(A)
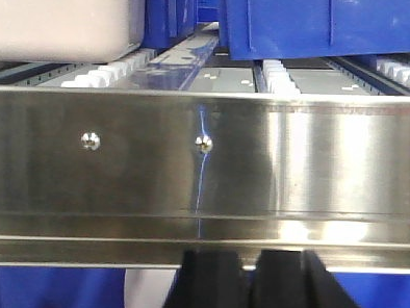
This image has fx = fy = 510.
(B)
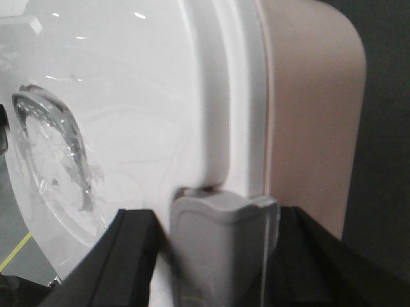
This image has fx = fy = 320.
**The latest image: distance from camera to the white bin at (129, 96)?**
It's about 4.4 inches away.

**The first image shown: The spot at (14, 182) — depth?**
Somewhere near 10.8 inches.

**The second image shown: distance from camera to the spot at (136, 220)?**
I'd estimate 4.0 inches.

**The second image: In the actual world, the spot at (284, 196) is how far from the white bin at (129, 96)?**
I get 2.5 inches.

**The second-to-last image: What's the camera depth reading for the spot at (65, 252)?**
Approximately 11.3 inches.

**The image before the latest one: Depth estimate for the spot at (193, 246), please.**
11.4 inches.

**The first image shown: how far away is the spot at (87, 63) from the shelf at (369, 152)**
About 14.4 inches apart.

